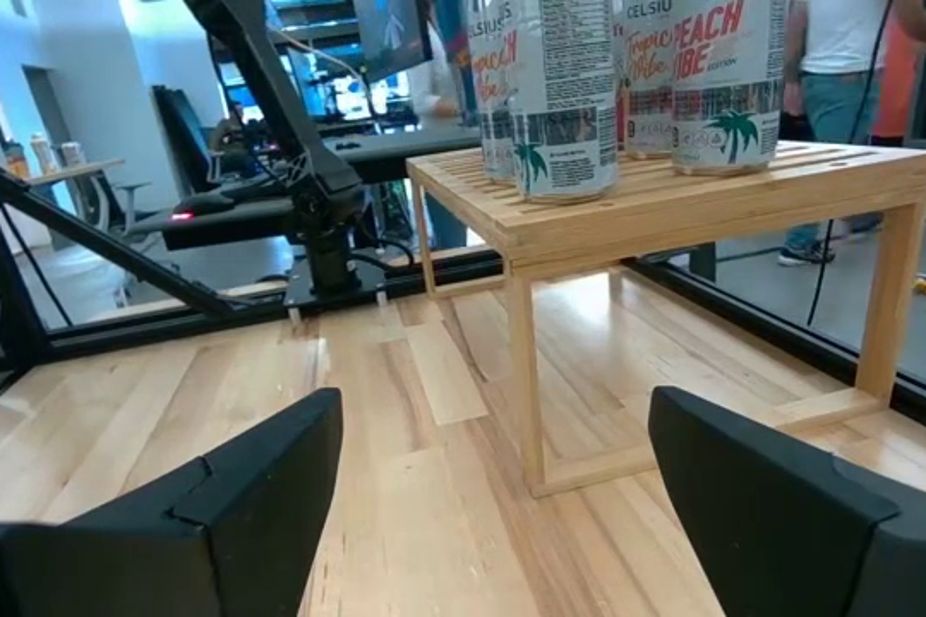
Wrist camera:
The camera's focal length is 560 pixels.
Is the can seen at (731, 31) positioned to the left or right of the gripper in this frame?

right

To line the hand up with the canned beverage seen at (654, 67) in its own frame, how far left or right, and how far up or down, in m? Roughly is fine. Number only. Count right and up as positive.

[0.13, 0.08]

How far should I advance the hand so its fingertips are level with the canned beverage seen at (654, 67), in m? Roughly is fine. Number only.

0.31

